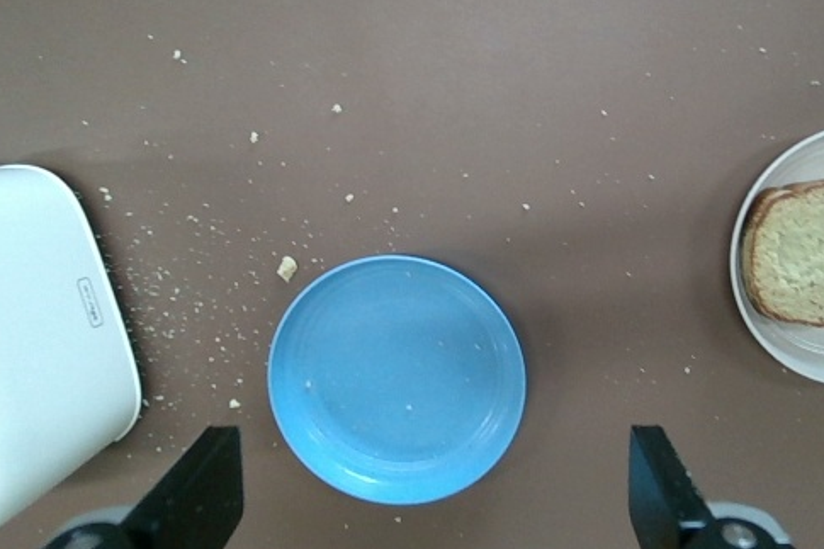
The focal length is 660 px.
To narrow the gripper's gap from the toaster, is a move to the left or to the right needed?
left
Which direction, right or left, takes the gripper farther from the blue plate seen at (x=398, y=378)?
right
